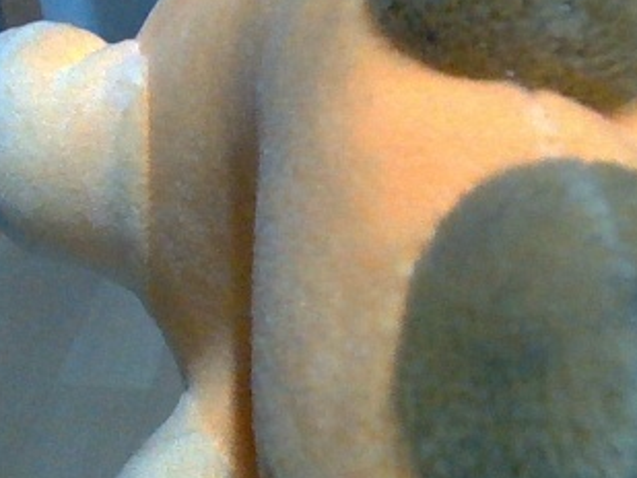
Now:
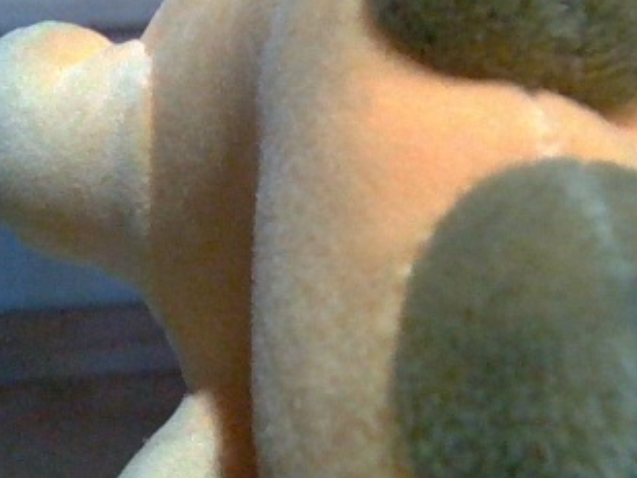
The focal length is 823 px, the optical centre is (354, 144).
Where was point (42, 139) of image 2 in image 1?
moved
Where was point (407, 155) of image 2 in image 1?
moved
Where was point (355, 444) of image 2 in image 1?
moved
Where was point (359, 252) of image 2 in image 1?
moved
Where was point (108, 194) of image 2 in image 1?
moved
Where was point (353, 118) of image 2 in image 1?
moved
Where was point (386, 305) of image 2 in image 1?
moved
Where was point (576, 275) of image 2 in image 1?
on the gripper
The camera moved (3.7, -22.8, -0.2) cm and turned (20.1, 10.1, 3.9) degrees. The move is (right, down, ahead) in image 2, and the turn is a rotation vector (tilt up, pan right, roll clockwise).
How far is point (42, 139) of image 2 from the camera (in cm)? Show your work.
Same point in image 1: it moved, so can't triangulate
Depth: about 13.5 cm
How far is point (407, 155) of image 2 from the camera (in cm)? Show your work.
Same point in image 1: it moved, so can't triangulate
Depth: about 6.0 cm
